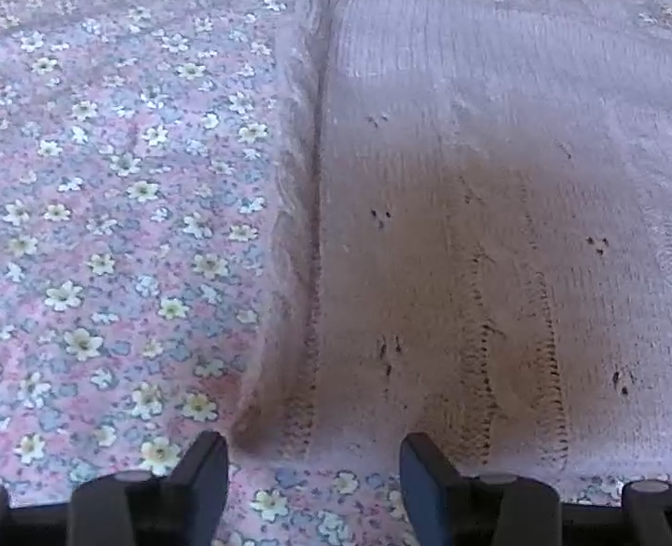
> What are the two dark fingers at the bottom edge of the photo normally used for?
Gripping and picking things up
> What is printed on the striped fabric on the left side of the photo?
The fabric on the left isn't striped; it has a floral print.
> Now determine: point 423,372 or point 653,61, which is farther from the camera?
point 653,61
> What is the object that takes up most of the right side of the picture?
It is a knitted item with a cable pattern and small holes.
> How long would a straight line from point 653,61 to the pale pink knitted garment seen at 629,238 be?
approx. 0.140 m
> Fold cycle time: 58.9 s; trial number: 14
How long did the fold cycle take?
The fold cycle took 58.9 seconds.
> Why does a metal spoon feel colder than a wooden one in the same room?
Metal conducts heat away from your hand faster than wood does.
> Work out how far the pale pink knitted garment seen at 629,238 is from the camera's viewpoint.
approx. 0.238 m
> depth of point 211,178
approx. 0.244 m
